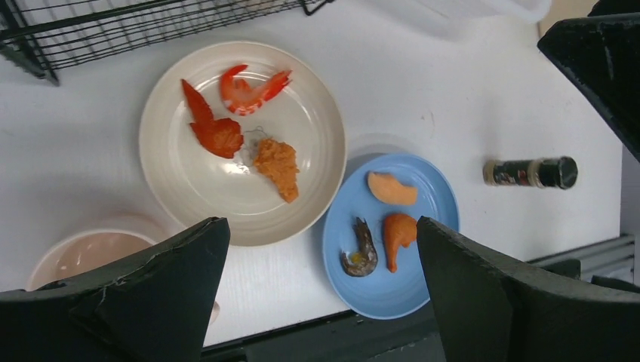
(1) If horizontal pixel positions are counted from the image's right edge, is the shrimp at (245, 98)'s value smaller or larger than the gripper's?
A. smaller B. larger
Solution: B
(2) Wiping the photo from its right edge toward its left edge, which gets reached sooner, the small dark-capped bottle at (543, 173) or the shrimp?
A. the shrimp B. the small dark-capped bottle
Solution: B
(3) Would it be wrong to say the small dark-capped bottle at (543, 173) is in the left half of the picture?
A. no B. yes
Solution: B
